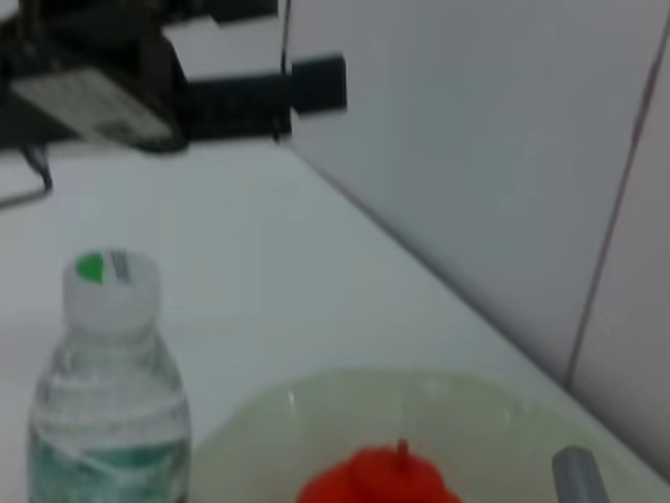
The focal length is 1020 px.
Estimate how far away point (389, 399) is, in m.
0.533
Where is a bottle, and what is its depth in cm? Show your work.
Location: (110, 421)
Endpoints: (29, 459), (188, 459)
Apparent size = 188 − 29 = 159 px
Real size ≈ 5.6 cm
Depth = focal length × real size ÷ apparent size = 1020 × 5.6 ÷ 159 = 35.9 cm
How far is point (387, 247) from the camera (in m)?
0.784
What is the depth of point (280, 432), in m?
0.502
